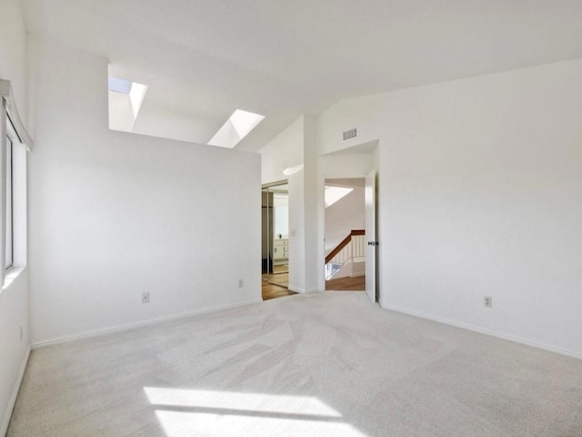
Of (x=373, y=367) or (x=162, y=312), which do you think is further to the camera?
(x=162, y=312)

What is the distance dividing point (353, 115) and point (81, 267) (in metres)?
4.08

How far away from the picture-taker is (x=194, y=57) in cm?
331

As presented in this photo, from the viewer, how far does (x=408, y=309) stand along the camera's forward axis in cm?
395

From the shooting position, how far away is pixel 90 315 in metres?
3.18

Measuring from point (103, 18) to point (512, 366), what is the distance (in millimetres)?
4684

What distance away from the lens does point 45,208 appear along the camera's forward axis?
2969 mm

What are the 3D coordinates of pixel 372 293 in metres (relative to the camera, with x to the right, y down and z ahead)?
(1.27, 1.15, 4.58)

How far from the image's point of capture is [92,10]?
2610 mm

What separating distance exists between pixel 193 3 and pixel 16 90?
156cm

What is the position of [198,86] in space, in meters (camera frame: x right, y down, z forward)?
(-1.24, -1.78, 4.02)

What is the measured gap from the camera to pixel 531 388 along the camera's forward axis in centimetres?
214

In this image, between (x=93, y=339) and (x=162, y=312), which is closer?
(x=93, y=339)

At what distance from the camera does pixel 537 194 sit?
2.88 metres

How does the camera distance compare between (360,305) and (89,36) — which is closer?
(89,36)

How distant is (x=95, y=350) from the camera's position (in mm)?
2817

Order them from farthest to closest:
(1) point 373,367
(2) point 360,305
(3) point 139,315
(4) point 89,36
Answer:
(2) point 360,305
(3) point 139,315
(4) point 89,36
(1) point 373,367

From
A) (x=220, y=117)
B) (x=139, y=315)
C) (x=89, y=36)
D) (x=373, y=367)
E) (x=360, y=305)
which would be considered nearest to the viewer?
(x=373, y=367)

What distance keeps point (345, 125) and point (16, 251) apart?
429 centimetres

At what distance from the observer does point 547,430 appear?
67.5 inches

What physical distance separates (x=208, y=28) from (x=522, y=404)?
12.6 ft

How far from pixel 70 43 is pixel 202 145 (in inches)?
64.1

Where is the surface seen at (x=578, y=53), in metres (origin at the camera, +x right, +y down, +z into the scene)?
(2.54, -1.45, 2.59)
